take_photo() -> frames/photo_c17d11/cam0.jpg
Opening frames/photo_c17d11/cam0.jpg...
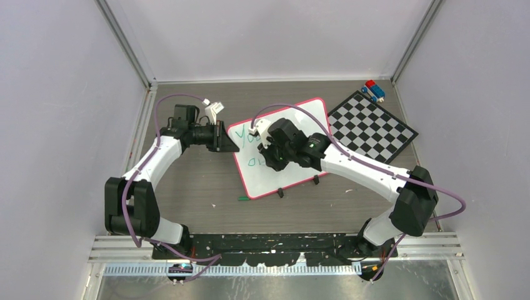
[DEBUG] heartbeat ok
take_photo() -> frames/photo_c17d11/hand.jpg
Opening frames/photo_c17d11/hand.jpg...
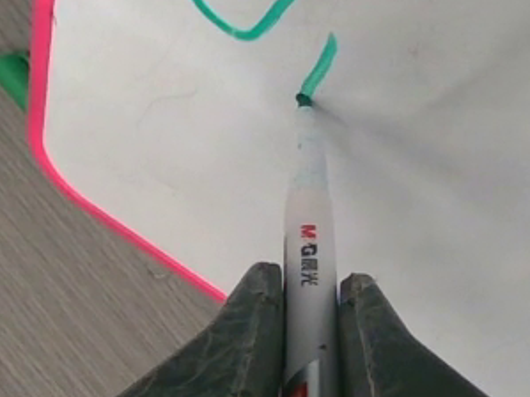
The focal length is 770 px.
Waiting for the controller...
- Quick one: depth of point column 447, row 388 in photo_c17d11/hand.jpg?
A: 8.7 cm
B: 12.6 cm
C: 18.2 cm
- A
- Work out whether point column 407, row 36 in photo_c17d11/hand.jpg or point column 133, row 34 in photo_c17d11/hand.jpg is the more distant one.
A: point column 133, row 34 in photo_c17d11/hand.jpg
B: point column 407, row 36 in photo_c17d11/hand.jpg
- A
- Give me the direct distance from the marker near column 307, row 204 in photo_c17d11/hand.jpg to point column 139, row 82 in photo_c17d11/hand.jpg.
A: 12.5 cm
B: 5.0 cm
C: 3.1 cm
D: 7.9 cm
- D
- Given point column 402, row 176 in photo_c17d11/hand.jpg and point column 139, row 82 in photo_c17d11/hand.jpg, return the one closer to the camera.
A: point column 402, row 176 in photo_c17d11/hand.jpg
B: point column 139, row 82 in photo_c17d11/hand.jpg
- A
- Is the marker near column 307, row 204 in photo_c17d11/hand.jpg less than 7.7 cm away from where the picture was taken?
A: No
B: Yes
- A
